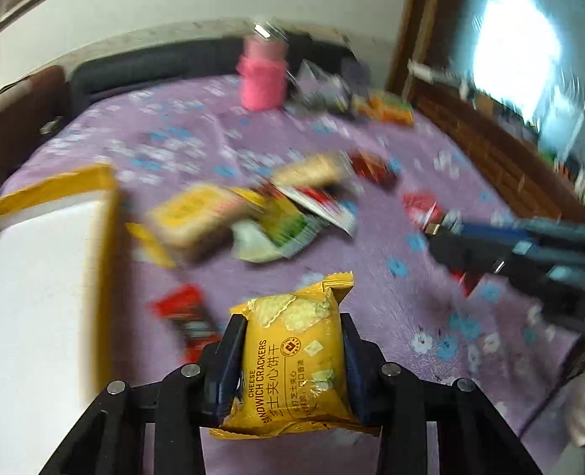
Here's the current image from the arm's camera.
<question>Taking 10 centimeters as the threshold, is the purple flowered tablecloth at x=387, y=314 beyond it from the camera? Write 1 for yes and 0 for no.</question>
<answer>1</answer>
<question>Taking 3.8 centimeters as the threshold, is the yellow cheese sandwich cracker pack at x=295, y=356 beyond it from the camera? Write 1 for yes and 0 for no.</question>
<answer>1</answer>
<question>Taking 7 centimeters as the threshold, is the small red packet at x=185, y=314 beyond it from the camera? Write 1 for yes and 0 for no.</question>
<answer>1</answer>
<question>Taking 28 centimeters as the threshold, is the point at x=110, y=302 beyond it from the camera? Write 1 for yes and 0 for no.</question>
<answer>0</answer>
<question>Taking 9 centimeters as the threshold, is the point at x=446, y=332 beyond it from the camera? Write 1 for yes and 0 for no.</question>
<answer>1</answer>
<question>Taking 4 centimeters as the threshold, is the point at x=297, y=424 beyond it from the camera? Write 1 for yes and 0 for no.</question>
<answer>1</answer>
